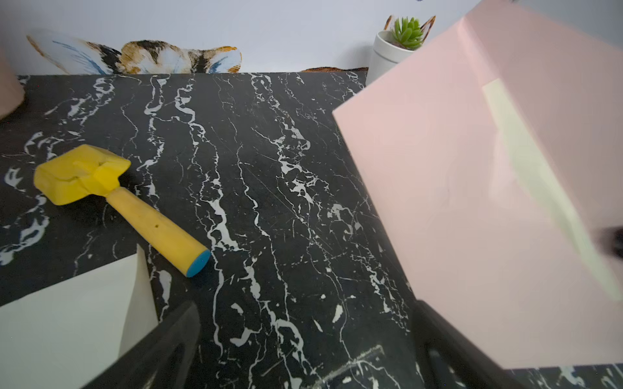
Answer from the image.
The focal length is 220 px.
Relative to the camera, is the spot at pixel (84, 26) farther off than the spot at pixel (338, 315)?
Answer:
Yes
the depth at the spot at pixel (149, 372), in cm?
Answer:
Approx. 6.7 centimeters
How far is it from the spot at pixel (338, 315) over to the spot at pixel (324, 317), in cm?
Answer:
Approx. 1.2 centimeters
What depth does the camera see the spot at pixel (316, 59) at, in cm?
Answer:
Approx. 47.0 centimeters
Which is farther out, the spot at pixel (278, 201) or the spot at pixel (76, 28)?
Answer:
The spot at pixel (76, 28)
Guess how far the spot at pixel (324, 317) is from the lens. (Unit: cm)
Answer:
Approx. 18.8 centimeters
